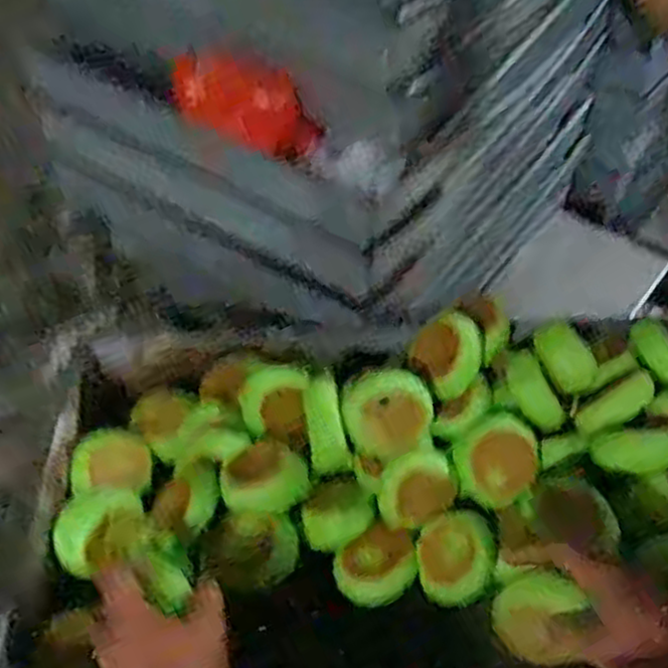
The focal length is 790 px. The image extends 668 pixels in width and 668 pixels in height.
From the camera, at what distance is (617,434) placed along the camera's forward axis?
682 mm

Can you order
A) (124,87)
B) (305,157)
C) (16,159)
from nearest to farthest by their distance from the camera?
(305,157), (124,87), (16,159)

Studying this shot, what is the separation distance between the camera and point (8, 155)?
0.95m

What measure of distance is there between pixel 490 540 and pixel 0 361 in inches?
25.24

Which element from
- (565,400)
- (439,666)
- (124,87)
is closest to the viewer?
(439,666)

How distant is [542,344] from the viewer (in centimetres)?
72.2

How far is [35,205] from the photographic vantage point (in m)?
0.97

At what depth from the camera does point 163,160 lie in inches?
34.65

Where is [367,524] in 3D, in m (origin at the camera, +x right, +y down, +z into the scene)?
(0.030, 0.171, 0.692)

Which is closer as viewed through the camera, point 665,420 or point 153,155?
point 665,420

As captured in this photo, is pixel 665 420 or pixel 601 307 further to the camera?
pixel 601 307

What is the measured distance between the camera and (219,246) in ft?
2.95

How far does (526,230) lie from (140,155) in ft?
1.71

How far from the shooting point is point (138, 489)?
2.462 ft

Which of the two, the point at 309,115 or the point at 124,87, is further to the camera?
the point at 124,87

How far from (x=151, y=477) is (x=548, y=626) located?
0.41 m

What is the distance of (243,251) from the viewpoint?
88.0 cm

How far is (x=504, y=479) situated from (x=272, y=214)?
14.14 inches

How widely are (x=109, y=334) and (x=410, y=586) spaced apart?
0.42m

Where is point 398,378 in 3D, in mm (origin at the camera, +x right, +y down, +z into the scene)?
(59, 41, 701)

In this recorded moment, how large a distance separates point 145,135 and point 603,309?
2.596 ft

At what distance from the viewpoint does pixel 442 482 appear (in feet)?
2.21

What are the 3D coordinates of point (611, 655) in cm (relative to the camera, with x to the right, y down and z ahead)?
(18.0, 21.0, 47.4)
